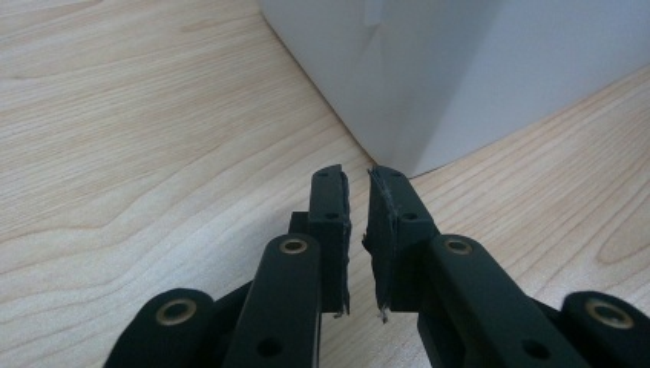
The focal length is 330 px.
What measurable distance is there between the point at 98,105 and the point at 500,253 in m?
0.203

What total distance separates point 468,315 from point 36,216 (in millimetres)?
166

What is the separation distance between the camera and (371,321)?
123 millimetres

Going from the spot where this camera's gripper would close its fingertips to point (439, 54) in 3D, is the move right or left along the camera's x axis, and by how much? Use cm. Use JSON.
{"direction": "right", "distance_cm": 1.8}

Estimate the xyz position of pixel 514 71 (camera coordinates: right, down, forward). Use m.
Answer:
(0.066, -0.040, 0.116)

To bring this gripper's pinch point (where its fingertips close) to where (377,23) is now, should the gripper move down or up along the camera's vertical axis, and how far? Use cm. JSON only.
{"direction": "up", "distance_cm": 4.6}

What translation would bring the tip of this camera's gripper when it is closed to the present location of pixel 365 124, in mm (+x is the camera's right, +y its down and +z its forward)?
(7, -27, 28)

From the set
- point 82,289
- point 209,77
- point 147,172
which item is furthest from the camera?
point 209,77

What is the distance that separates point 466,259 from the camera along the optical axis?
0.069 metres

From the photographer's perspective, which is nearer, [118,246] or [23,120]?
[118,246]

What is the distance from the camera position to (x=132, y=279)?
0.415 ft

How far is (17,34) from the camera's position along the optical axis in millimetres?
190

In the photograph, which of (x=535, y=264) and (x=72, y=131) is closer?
(x=535, y=264)

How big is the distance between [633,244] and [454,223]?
0.254 feet

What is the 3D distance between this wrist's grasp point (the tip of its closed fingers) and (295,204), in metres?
0.041

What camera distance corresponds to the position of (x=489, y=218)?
146mm

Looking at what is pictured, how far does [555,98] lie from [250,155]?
0.151 metres

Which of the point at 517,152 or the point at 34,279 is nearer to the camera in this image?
the point at 34,279

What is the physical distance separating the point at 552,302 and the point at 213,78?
0.189 metres

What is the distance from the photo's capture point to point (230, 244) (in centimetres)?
13.5

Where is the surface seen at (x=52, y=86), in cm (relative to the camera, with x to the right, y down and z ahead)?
(-14.2, -5.1, 17.2)

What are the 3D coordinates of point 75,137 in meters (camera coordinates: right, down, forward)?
(-0.119, -0.022, 0.158)

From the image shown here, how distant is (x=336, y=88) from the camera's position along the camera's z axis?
0.155 meters

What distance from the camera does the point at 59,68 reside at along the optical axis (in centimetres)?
17.9

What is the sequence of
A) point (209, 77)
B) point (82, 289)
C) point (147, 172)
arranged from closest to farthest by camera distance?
point (82, 289)
point (147, 172)
point (209, 77)

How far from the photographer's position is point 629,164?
163mm

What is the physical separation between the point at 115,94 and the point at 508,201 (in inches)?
7.91
